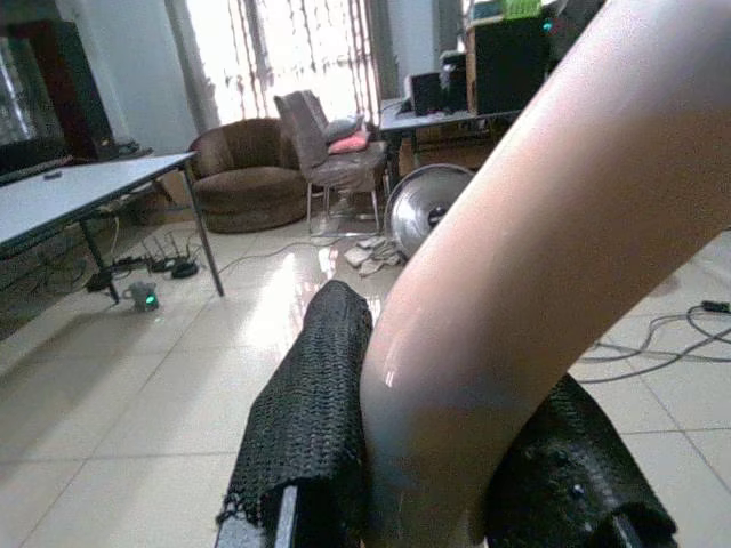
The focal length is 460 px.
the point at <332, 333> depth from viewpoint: 3 inches
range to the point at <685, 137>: 2 inches
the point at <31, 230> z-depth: 41 inches
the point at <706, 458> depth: 37 inches
